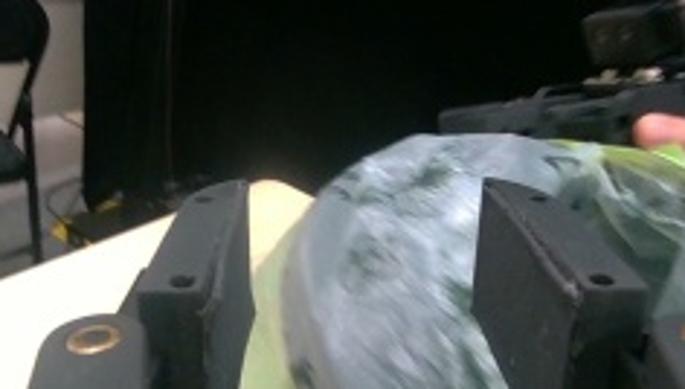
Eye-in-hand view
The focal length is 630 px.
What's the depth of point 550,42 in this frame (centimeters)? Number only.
122.7
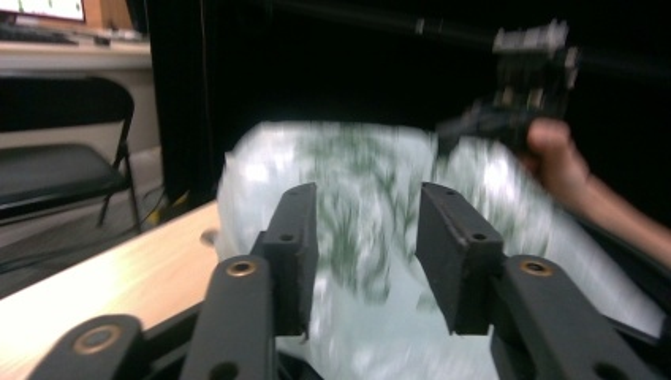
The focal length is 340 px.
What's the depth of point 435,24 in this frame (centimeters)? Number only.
114.2
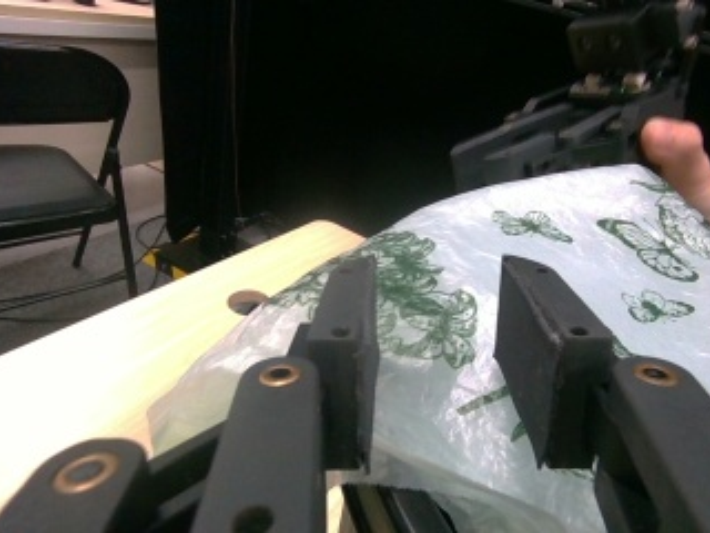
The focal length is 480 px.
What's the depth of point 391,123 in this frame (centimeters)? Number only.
139.4
